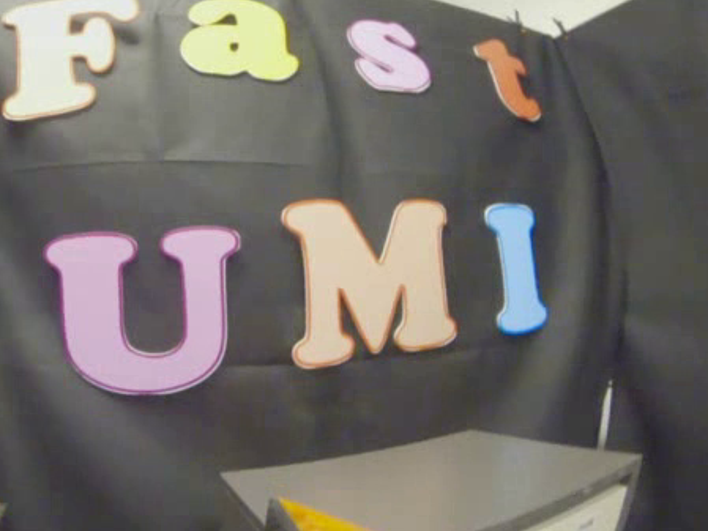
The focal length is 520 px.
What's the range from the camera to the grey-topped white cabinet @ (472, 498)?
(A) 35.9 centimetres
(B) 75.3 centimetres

A

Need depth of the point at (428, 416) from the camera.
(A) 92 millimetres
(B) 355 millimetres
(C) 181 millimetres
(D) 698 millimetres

D

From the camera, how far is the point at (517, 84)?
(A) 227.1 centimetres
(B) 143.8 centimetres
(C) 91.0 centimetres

C

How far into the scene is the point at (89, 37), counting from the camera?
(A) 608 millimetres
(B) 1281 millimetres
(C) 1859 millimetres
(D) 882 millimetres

A

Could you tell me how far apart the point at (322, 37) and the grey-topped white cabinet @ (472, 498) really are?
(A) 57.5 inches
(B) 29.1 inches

B

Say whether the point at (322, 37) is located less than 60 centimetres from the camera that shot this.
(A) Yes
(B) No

B

